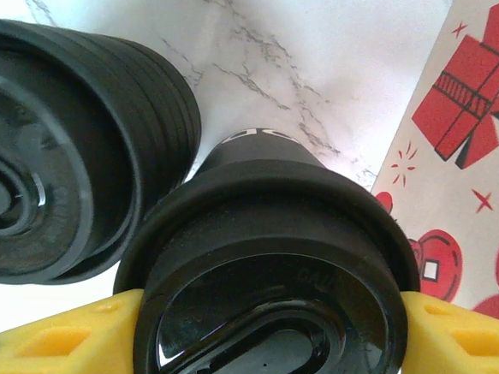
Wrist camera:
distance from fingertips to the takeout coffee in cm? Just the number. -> 3.4
